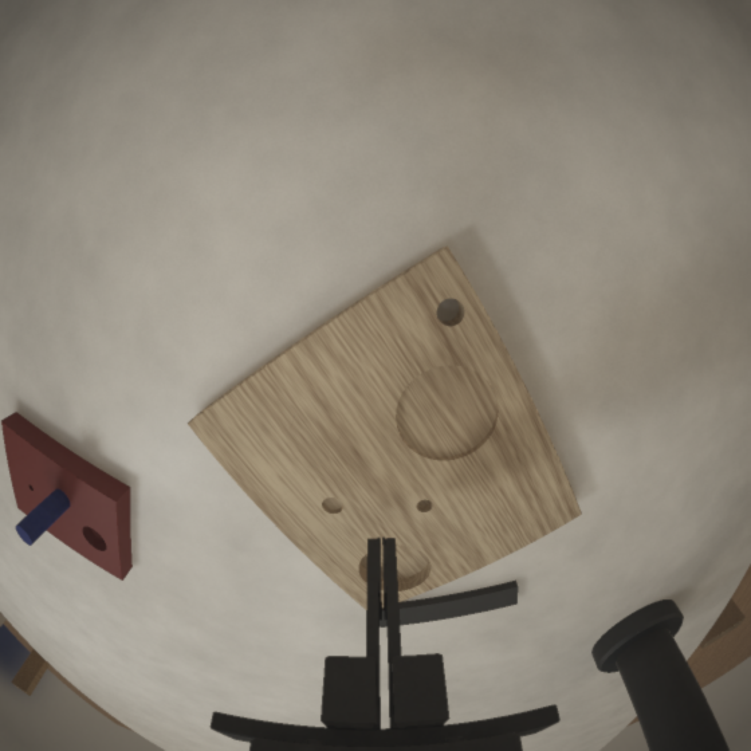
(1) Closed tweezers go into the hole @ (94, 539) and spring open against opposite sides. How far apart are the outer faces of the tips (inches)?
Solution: 0.8
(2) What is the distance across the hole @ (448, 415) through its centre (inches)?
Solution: 1.6
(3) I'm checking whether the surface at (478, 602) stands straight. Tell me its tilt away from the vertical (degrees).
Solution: 88
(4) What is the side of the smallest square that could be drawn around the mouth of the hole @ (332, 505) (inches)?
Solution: 0.4
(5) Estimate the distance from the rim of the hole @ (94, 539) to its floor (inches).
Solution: 0.3
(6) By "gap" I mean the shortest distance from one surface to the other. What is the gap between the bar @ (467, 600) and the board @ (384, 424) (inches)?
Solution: 0.3
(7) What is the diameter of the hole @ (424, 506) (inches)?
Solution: 0.3
